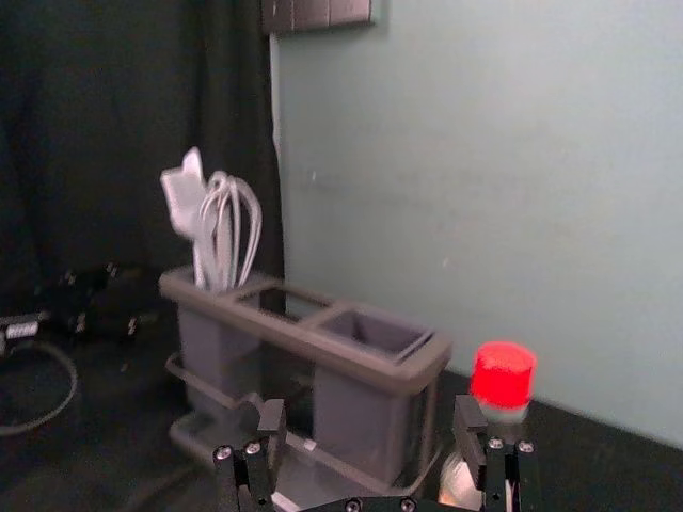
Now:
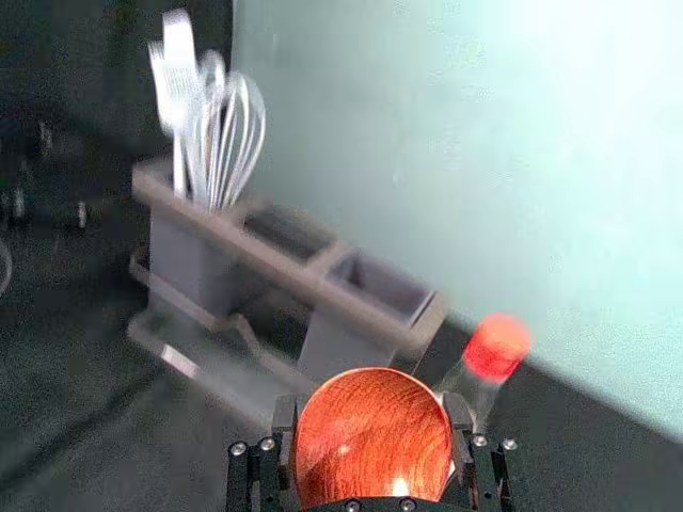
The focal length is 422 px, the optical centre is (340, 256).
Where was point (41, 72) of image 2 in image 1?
[127, 235]
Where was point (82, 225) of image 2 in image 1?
[131, 333]
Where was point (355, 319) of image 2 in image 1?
[346, 363]
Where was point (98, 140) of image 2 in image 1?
hidden
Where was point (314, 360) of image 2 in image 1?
[328, 424]
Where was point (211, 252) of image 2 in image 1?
[229, 334]
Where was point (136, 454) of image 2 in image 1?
out of view
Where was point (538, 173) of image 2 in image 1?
[584, 228]
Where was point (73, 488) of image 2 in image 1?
out of view
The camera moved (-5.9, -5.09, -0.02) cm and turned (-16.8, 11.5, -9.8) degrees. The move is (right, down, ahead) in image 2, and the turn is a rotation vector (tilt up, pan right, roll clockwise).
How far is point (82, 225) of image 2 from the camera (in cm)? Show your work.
Match in image 1: (131, 333)
Lens distortion: small
Corrected for the turn = (131, 333) rotated by (16.8, -11.5, 9.8) degrees = (11, 160)
Shift in x = 11 - 82 = -71 px
Pixels from centre = 11 - 340 = -329 px
Depth = (focal length * move right - pixels from centre * move ahead) / shift = (422 * (-5.9) - (-329) * (-0.02)) / (-71) = (-2489.8 - 6.58) / (-71) = -2496.38 / (-71) = 35.2 cm
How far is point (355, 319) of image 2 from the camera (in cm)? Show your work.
Match in image 1: (346, 363)
Lens distortion: small
Corrected for the turn = (346, 363) rotated by (16.8, -11.5, 9.8) degrees = (254, 230)
Shift in x = 254 - 355 = -101 px
Pixels from centre = 254 - 340 = -86 px
Depth = (focal length * move right - pixels from centre * move ahead) / shift = (422 * (-5.9) - (-86) * (-0.02)) / (-101) = (-2489.8 - 1.72) / (-101) = -2491.52 / (-101) = 24.7 cm
